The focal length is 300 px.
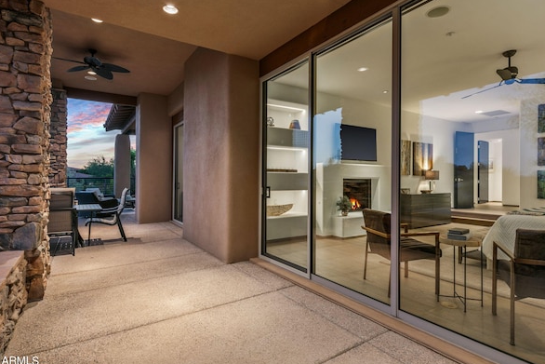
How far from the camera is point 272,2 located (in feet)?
9.56

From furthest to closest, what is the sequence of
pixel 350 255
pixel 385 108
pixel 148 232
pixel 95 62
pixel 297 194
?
pixel 148 232
pixel 95 62
pixel 297 194
pixel 350 255
pixel 385 108

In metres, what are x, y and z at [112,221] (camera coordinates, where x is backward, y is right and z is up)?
(-5.36, -2.89, -0.71)

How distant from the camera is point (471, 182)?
2.12m

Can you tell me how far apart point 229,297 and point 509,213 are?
2.44 meters

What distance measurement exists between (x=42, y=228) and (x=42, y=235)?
8 cm

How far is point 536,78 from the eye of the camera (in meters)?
1.78

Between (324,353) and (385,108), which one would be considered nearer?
(324,353)

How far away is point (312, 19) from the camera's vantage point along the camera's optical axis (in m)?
3.24

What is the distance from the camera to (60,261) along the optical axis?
4.20 m

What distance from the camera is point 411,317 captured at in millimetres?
2444

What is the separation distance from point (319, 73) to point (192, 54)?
9.27 feet

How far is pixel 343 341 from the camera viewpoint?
223cm

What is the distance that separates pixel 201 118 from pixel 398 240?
3.62 metres

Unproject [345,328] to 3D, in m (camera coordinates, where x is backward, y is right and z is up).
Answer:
(-2.42, 0.59, -1.18)

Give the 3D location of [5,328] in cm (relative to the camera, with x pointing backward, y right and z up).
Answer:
(-212, -192, -105)

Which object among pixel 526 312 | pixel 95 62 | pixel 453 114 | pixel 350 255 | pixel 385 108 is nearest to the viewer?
pixel 526 312

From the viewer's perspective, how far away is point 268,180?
4292 millimetres

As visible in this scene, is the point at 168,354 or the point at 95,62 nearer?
the point at 168,354

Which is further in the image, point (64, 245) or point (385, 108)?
point (64, 245)

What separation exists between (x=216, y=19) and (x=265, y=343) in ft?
10.3

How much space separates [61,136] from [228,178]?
17.4 ft

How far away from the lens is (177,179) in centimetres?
789
